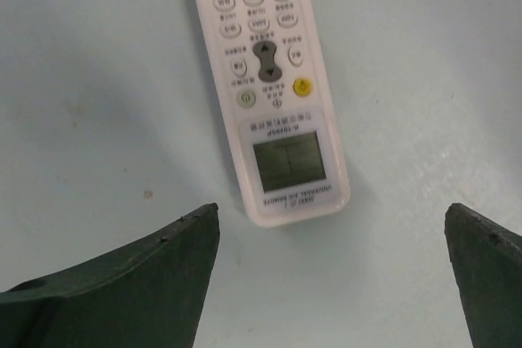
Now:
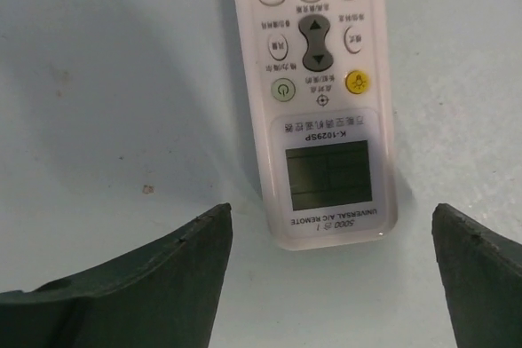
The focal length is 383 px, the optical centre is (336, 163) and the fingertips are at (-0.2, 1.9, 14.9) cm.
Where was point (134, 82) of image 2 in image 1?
[131, 109]
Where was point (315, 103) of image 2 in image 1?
[271, 106]
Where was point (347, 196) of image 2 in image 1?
[306, 177]
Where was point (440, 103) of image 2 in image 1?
[377, 101]
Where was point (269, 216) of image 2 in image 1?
[245, 200]
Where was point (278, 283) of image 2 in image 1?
[261, 265]
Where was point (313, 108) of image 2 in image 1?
[271, 110]
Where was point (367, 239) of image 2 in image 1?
[327, 212]
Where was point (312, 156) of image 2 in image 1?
[274, 148]
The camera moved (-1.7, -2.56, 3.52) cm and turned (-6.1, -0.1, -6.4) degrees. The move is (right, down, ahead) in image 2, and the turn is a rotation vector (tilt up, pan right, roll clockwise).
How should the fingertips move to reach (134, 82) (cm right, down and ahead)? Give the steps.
Same point in image 1: (131, 109)
Lens distortion: small
Corrected for the turn = (131, 109) rotated by (6.1, 0.1, 6.4) degrees = (137, 44)
Shift in y = 44 - 82 = -38 px
Pixels from centre = 44 - 163 = -119 px
Depth = (focal length × move down - pixels from centre × move ahead) / shift = (383 × (-2.56) - (-119) × 3.52) / (-38) = (-980.48 - (-418.88)) / (-38) = -561.6 / (-38) = 14.8 cm
Right of the camera = (x - centre x) × depth / focal length = (134 - 336) × 14.8 / 383 = -7.8 cm
Down from the camera = (y - centre y) × depth / focal length = (82 - 163) × 14.8 / 383 = -3.1 cm
From the fingertips = (right, down, depth) - fingertips = (-7.8, -3.1, 14.8) - (-0.2, 1.9, 14.9) = (-7.6, -5.0, -0.1) cm
Between the fingers? no
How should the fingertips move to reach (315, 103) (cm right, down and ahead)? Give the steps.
Same point in image 1: (271, 106)
Lens distortion: small
Corrected for the turn = (271, 106) rotated by (6.1, 0.1, 6.4) degrees = (279, 57)
Shift in y = 57 - 103 = -46 px
Pixels from centre = 57 - 163 = -106 px
Depth = (focal length × move down - pixels from centre × move ahead) / shift = (383 × (-2.56) - (-106) × 3.52) / (-46) = (-980.48 - (-373.12)) / (-46) = -607.36 / (-46) = 13.2 cm
Right of the camera = (x - centre x) × depth / focal length = (315 - 336) × 13.2 / 383 = -0.7 cm
Down from the camera = (y - centre y) × depth / focal length = (103 - 163) × 13.2 / 383 = -2.1 cm
From the fingertips = (right, down, depth) - fingertips = (-0.7, -2.1, 13.2) - (-0.2, 1.9, 14.9) = (-0.5, -4.0, -1.7) cm
Between the fingers? no
